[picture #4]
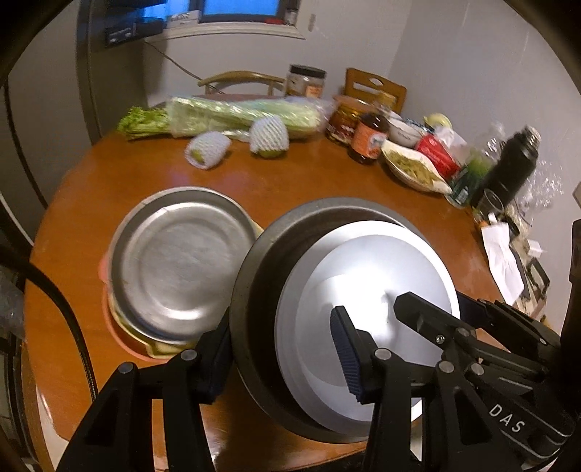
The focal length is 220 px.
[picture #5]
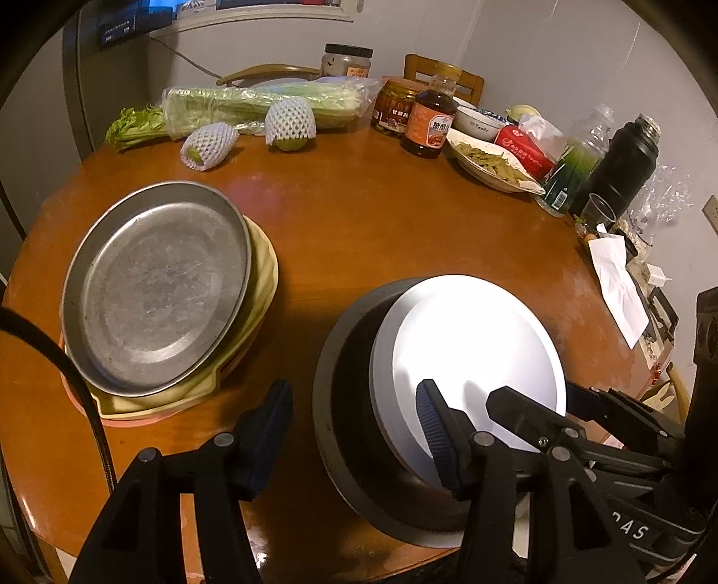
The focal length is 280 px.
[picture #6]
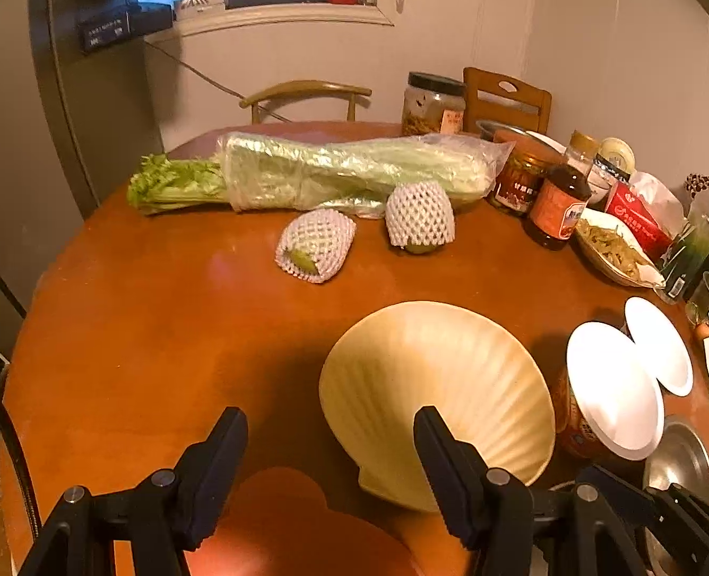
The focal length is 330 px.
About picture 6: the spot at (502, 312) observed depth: 0.268 metres.
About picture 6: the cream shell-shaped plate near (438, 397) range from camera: 0.200 metres.
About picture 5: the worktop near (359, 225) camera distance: 0.237 metres.
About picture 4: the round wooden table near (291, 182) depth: 0.318 metres.
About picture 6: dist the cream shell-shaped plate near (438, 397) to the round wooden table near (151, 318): 0.228 metres.
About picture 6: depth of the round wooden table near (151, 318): 0.228 metres.
